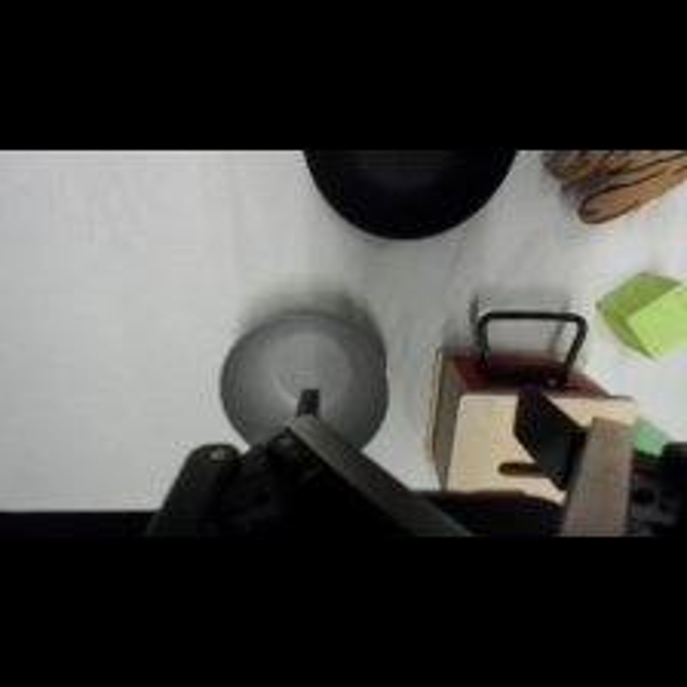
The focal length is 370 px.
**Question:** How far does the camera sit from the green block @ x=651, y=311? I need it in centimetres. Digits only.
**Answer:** 34.8

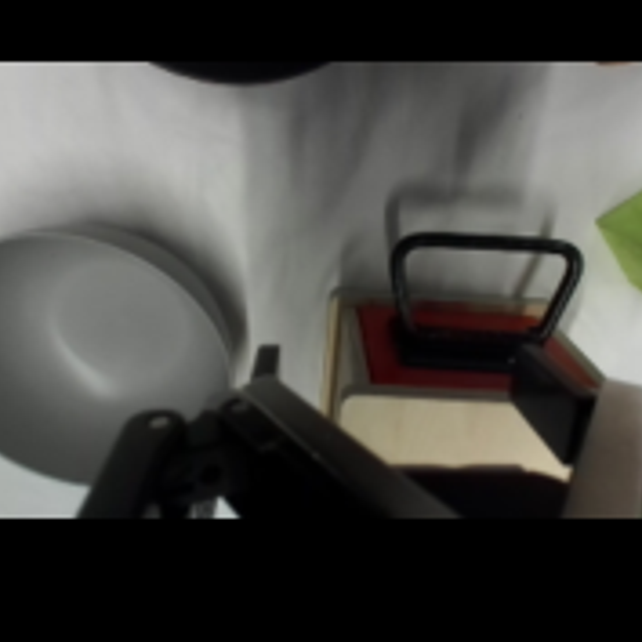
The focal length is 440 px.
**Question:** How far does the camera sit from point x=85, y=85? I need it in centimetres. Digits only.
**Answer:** 23.5

